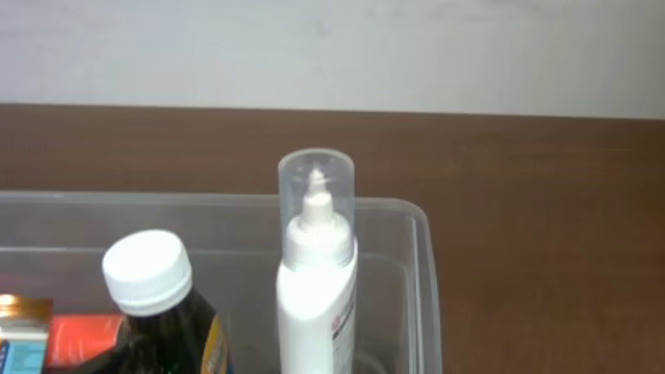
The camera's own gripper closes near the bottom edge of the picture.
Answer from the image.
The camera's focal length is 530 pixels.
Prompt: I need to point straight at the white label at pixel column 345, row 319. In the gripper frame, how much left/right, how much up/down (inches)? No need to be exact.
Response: 1 in to the left, then 3 in down.

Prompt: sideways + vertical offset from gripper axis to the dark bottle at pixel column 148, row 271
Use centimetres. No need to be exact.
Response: 10 cm to the left, then 4 cm down.

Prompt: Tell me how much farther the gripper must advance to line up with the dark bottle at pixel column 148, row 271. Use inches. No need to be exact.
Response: 4 in.

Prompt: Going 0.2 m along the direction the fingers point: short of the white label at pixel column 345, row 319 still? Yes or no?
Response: No.

